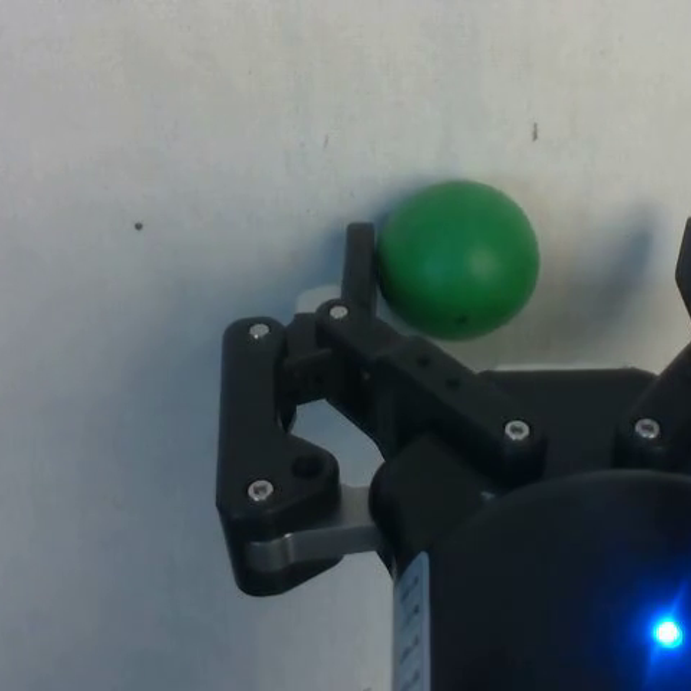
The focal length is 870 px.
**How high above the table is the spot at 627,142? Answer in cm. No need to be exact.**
It's 0 cm up.

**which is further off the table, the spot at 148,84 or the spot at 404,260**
It's the spot at 404,260.

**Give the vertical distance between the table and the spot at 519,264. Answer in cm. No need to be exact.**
It's 4 cm up.

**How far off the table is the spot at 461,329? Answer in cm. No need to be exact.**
It's 4 cm up.

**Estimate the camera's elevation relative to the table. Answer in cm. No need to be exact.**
The camera is at 23 cm.

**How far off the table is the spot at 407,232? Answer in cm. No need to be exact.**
It's 3 cm up.

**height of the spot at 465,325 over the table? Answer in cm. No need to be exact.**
It's 4 cm up.

